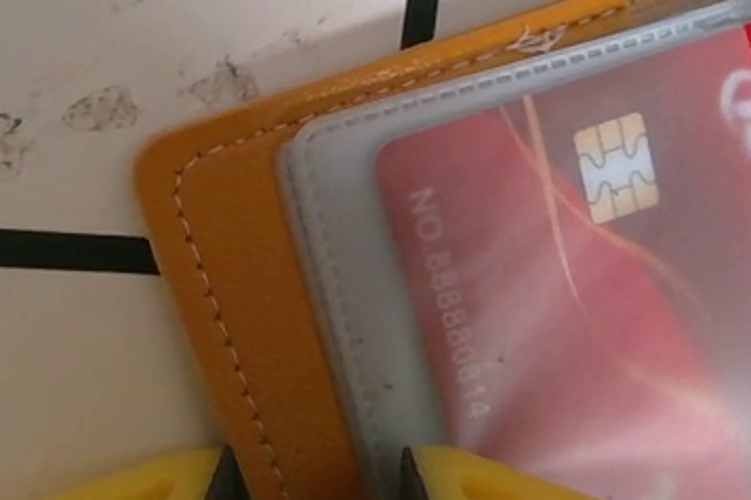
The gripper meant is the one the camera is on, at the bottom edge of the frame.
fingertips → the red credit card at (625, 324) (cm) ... 4
